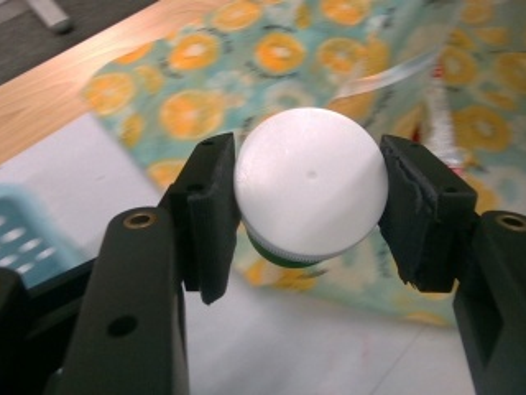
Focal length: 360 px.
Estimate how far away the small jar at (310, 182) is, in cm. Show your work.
Actual span ≈ 4.4 cm
Edge pixels: (238, 207), (382, 159)
Span in pixels = √((382 - 238)² + (207 - 159)²) = 152 px
Distance = focal length · actual span / span in pixels = 360 · 4.4 / 152 = 10.4 cm
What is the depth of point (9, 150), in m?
0.295
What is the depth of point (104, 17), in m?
1.231
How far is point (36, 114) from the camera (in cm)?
31.3
